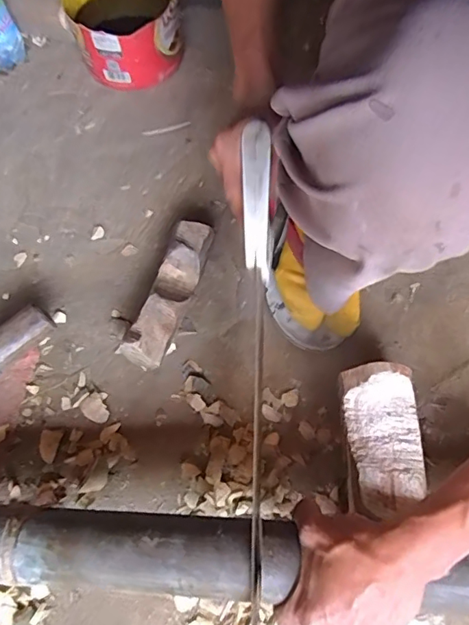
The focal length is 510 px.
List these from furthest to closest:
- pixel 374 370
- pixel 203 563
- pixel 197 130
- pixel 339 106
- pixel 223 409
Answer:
pixel 197 130 > pixel 223 409 > pixel 374 370 > pixel 203 563 > pixel 339 106

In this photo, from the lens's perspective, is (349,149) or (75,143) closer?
(349,149)

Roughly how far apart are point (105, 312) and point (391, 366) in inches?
12.28

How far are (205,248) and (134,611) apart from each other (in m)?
0.353

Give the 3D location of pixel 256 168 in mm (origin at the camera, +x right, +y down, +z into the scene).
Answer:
(18, -122, 425)

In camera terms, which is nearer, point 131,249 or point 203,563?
point 203,563

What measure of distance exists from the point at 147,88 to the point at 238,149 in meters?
0.319

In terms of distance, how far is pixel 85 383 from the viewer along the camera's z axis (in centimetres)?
54.3

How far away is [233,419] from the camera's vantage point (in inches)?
20.66

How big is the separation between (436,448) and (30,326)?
1.393 feet

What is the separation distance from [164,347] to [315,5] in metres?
0.562

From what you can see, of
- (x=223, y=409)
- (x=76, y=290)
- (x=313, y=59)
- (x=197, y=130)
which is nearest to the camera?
(x=223, y=409)

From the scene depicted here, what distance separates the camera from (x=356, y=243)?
0.712 feet

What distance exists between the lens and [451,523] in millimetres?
309

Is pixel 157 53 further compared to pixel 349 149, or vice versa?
pixel 157 53

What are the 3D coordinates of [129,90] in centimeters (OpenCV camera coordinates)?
(-14.3, -30.3, 68.3)

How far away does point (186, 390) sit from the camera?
536 millimetres

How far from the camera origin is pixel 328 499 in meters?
0.493

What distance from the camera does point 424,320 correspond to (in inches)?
22.35

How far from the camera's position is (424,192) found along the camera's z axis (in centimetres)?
18.0

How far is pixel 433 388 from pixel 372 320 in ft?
0.308

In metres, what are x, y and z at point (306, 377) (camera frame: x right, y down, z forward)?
(0.075, 0.068, 0.541)

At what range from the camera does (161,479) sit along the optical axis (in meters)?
0.506
